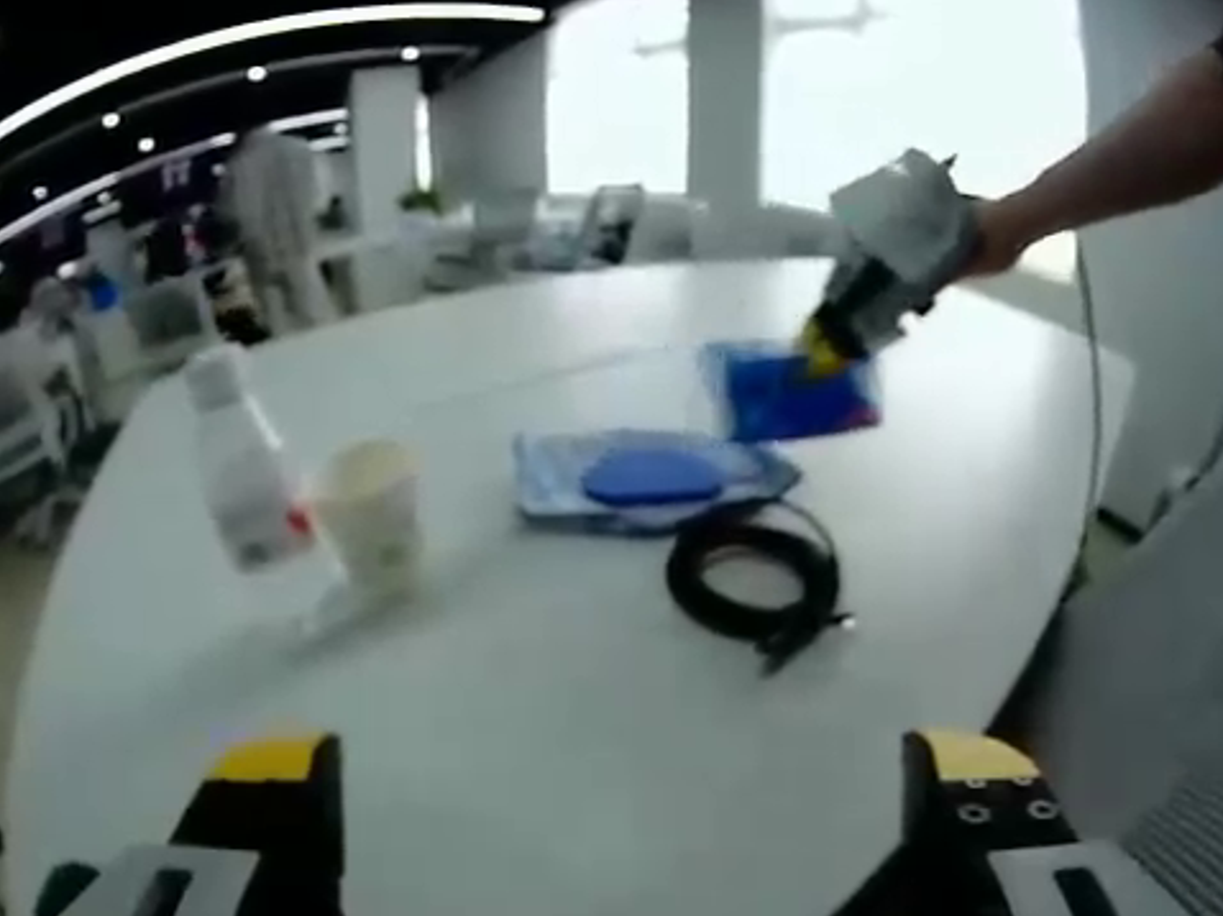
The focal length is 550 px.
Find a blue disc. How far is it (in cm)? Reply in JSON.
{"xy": [630, 477], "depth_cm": 41.8}
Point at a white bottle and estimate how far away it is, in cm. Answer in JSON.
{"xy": [262, 502], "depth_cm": 23.6}
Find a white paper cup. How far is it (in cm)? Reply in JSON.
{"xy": [369, 502], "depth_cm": 27.6}
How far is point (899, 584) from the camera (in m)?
0.329
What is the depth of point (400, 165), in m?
4.309
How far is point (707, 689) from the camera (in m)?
0.269
